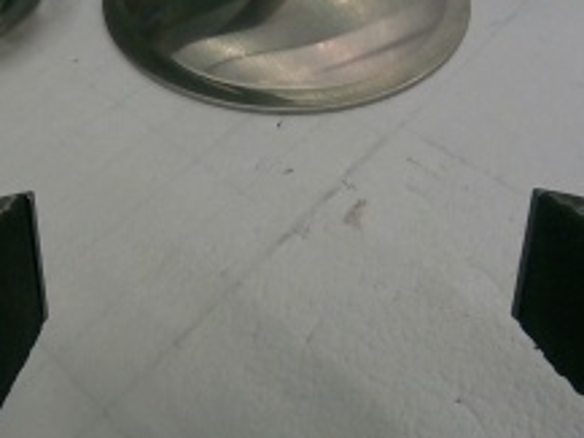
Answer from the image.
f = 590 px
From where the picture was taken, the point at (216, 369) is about 14.1 cm away.
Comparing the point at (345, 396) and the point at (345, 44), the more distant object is the point at (345, 44).
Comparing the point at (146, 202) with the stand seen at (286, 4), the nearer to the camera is the point at (146, 202).
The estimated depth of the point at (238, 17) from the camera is 21.5 cm.
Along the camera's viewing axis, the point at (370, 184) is 17.7 cm out.
